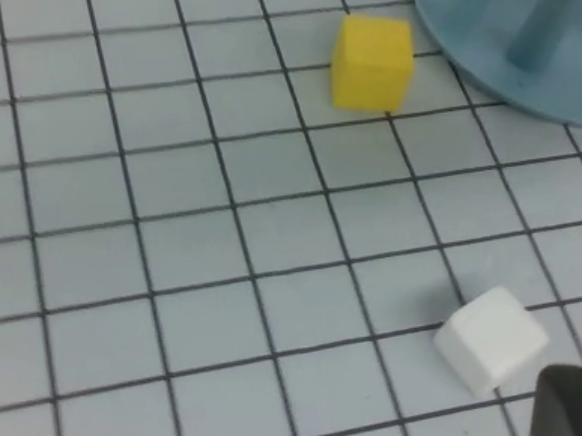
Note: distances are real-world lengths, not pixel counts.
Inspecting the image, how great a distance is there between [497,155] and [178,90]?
0.184 meters

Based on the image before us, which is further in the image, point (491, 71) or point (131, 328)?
point (491, 71)

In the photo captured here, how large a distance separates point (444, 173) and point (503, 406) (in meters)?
0.136

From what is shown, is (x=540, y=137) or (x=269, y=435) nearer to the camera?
(x=269, y=435)

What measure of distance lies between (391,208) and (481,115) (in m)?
0.085

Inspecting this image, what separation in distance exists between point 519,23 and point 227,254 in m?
0.237

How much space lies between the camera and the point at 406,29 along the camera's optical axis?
1.712ft

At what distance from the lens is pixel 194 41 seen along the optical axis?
0.545 meters

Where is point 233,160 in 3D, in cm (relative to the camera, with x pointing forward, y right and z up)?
(50.1, -3.1, 3.2)

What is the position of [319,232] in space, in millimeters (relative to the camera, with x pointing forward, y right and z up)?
(484, 15, -8)

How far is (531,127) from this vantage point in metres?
0.526

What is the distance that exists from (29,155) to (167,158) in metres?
0.073

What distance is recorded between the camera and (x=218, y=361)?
17.11 inches

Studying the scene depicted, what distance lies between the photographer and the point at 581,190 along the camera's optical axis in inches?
19.85

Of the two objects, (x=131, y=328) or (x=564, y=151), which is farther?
(x=564, y=151)

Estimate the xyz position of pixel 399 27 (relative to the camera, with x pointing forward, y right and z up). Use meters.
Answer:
(0.522, 0.061, 0.108)

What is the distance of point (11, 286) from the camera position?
437 millimetres

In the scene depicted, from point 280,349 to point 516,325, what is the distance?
11.0 centimetres

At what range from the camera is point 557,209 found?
1.618ft

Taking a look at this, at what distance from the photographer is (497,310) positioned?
422 mm

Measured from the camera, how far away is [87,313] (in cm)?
43.6
